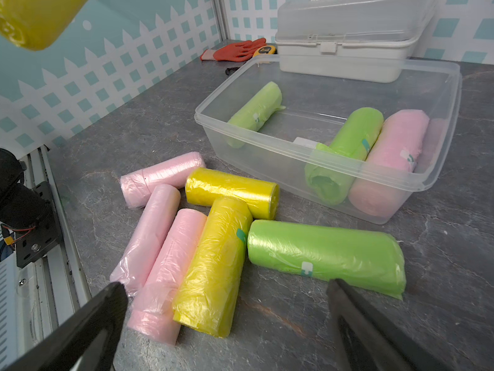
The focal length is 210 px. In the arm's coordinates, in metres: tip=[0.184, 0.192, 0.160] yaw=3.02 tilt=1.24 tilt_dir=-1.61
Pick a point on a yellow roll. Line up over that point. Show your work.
Yellow roll: pixel (205, 299)
Going straight down, the gripper lands at: (262, 349)
Error right in the image ≈ -0.043 m
Error up in the image ≈ 0.030 m
Image right, in the arm's axes = (cos(yaw), sin(yaw)) = (cos(3.02), sin(3.02)) = (-0.993, 0.121)
Image up, in the arm's axes = (-sin(yaw), cos(yaw)) = (-0.121, -0.993)
Move = error right · image right + error up · image up = -0.043 · (-0.993, 0.121) + 0.030 · (-0.121, -0.993) = (0.039, -0.035) m
Target = tip + move = (0.184, 0.192) + (0.039, -0.035) = (0.223, 0.157) m
Distance to move = √(0.039² + (-0.035)²) = 0.052 m
Lined up to begin with (within 0.02 m)? 0.052 ≥ 0.02, so no
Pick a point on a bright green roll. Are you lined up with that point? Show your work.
Bright green roll: pixel (324, 253)
Going straight down, the gripper lands at: (262, 349)
Error right in the image ≈ 0.074 m
Error up in the image ≈ 0.065 m
Image right, in the arm's axes = (cos(yaw), sin(yaw)) = (cos(3.02), sin(3.02)) = (-0.993, 0.121)
Image up, in the arm's axes = (-sin(yaw), cos(yaw)) = (-0.121, -0.993)
Move = error right · image right + error up · image up = 0.074 · (-0.993, 0.121) + 0.065 · (-0.121, -0.993) = (-0.081, -0.056) m
Target = tip + move = (0.184, 0.192) + (-0.081, -0.056) = (0.103, 0.136) m
Distance to move = √((-0.081)² + (-0.056)²) = 0.098 m
Lined up (within 0.02 m)? 0.098 ≥ 0.02, so no
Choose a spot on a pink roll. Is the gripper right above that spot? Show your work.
Pink roll: pixel (170, 172)
Going straight down, the gripper lands at: (262, 349)
Error right in the image ≈ -0.120 m
Error up in the image ≈ 0.212 m
Image right, in the arm's axes = (cos(yaw), sin(yaw)) = (cos(3.02), sin(3.02)) = (-0.993, 0.121)
Image up, in the arm's axes = (-sin(yaw), cos(yaw)) = (-0.121, -0.993)
Move = error right · image right + error up · image up = -0.120 · (-0.993, 0.121) + 0.212 · (-0.121, -0.993) = (0.094, -0.225) m
Target = tip + move = (0.184, 0.192) + (0.094, -0.225) = (0.278, -0.033) m
Distance to move = √(0.094² + (-0.225)²) = 0.244 m
Lined up (within 0.02 m)? 0.244 ≥ 0.02, so no
